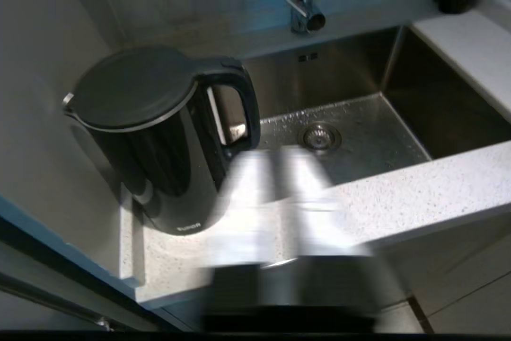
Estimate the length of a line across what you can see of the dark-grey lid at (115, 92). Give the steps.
Physical size ≈ 12.8 cm
Edge pixels: (69, 104), (193, 73)
Size in pixels = sqrt((193 - 69)^2 + (104 - 73)^2) = 128 px
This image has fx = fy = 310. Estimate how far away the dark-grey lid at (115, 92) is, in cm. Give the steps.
Depth = focal length * physical size / size in pixels = 310 * 12.8 / 128 = 31.0 cm
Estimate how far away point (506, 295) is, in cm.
66.7
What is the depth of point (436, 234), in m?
0.551
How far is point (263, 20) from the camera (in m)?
0.745
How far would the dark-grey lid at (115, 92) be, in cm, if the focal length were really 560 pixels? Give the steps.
Depth = focal length * physical size / size in pixels = 560 * 12.8 / 128 = 56.0 cm
